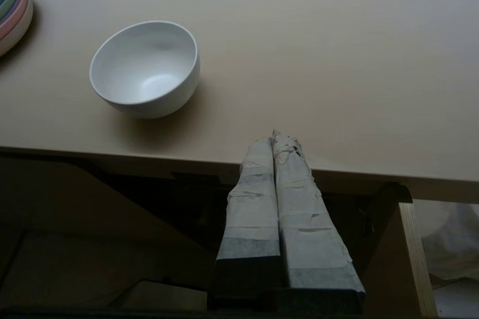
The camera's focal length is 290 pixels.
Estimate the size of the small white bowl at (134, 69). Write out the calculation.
Actual size ≈ 11.9 cm
Edges: (89, 69), (199, 69)
Size in the image = 199 − 89 = 110 px
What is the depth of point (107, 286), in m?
1.141
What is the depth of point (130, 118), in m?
0.340
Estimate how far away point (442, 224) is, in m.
0.674
